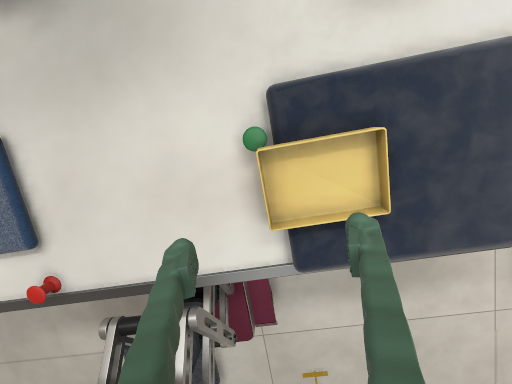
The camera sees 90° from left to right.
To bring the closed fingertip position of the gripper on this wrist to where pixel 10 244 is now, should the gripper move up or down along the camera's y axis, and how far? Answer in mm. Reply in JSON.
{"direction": "down", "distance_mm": 74}

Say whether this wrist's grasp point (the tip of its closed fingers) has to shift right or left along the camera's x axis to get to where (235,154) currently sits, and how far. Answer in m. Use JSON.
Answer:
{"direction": "left", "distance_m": 0.048}

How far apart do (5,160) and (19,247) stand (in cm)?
17.7

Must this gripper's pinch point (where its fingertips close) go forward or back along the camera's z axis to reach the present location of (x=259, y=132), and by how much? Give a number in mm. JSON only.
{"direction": "forward", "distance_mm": 261}

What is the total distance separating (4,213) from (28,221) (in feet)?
0.136

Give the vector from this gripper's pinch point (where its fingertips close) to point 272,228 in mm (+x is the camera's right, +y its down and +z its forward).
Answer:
(19, 29, 272)

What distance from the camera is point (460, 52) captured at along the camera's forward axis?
398 mm

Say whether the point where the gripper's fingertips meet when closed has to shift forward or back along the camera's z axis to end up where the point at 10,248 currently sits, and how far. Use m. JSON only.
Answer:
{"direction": "forward", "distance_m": 0.359}

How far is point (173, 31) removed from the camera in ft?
1.478

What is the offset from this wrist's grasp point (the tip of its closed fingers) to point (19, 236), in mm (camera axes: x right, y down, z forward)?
(-488, 57, 352)

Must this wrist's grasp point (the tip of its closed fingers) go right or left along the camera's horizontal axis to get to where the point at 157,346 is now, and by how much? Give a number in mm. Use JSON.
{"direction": "left", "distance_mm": 40}

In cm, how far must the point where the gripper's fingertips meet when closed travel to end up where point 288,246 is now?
36.0

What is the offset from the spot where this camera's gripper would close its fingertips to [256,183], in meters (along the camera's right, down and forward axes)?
(-0.008, -0.050, 0.326)

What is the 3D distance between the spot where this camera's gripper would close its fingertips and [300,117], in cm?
31.3

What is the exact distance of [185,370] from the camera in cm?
58.1

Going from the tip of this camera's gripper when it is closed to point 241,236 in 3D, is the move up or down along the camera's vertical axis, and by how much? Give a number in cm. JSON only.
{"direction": "down", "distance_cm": 5.6}

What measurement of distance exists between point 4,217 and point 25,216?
0.114 feet

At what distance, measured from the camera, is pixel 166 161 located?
0.499 metres

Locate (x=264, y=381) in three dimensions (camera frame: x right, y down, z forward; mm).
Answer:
(49, 1098, 1493)

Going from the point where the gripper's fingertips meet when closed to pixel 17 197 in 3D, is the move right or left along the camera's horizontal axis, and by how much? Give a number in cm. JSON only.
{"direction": "left", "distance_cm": 48.6}
